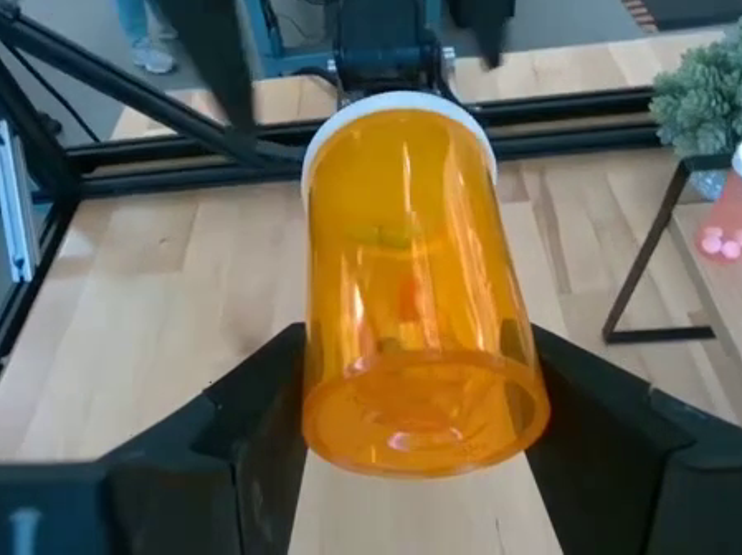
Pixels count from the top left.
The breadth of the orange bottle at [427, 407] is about 0.04 metres.
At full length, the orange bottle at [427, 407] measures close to 0.08 metres.
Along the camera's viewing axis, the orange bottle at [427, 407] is 0.09 metres out.
